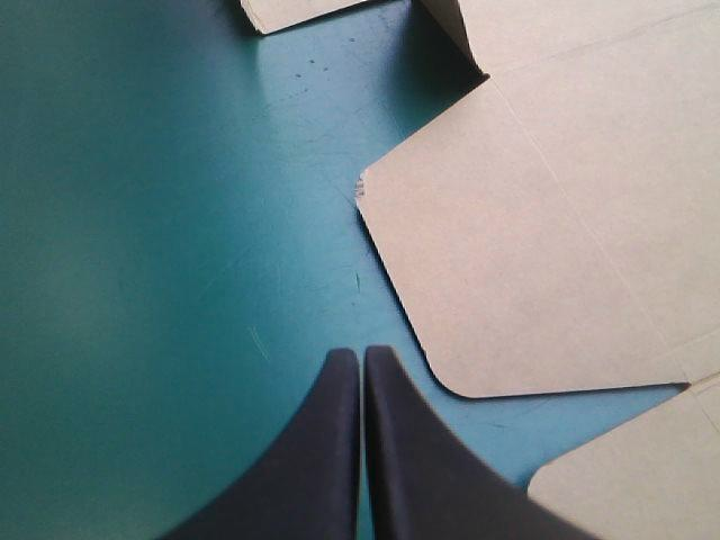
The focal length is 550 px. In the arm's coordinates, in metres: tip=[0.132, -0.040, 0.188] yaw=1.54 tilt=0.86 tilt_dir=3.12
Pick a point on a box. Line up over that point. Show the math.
Box: pixel (530, 260)
Going straight down, the gripper lands at: (365, 462)
Offset right in the picture ~ 0.081 m
Offset up in the picture ~ 0.089 m
Picture right, in the arm's axes = (cos(yaw), sin(yaw)) = (cos(1.54), sin(1.54)) = (0.031, 1.000)
Picture up, in the arm's axes = (-sin(yaw), cos(yaw)) = (-1.000, 0.031)
Move = offset right * picture right + offset up * picture up = 0.081 * (0.031, 1.000) + 0.089 * (-1.000, 0.031) = (-0.086, 0.084) m
Target = tip + move = (0.132, -0.040) + (-0.086, 0.084) = (0.046, 0.044) m
Length of the move = sqrt((-0.086)**2 + 0.084**2) = 0.120 m
Lined up to begin with (within 0.02 m)? 0.120 >= 0.02, so no
